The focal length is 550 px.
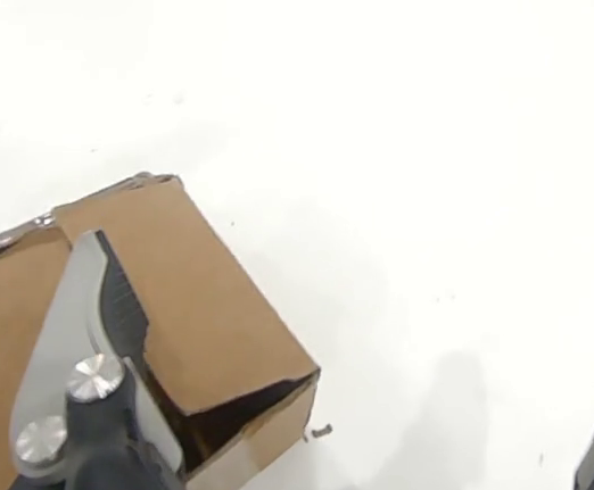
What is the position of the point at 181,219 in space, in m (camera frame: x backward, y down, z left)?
(-0.158, -0.007, 0.030)

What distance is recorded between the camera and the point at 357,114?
11.89 inches

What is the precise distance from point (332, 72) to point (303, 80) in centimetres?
2.0

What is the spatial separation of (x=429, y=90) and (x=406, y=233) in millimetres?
105

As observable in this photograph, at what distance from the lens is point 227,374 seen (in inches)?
5.77

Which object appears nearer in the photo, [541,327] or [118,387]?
[118,387]

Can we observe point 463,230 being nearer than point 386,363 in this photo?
No

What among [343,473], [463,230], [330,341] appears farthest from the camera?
[463,230]

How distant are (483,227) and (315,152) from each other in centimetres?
9.5

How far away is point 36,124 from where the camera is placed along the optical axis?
0.280m

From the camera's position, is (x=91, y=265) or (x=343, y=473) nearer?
(x=91, y=265)

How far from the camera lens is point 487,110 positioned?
31.2 cm

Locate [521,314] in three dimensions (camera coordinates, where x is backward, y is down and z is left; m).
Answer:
(-0.249, 0.033, -0.109)

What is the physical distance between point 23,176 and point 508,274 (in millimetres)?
235

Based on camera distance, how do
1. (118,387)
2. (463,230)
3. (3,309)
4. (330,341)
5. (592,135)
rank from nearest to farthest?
(118,387), (3,309), (330,341), (463,230), (592,135)

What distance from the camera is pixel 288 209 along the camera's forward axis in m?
0.267

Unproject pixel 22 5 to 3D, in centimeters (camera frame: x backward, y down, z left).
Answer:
(-32.1, -14.0, 15.8)

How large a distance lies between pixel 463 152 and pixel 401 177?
1.70 inches

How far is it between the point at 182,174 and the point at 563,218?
0.200 m

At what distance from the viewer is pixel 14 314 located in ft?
0.494

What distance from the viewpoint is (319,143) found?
0.948 ft

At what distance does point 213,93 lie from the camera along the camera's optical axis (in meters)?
0.300

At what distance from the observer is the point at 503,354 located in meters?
0.238
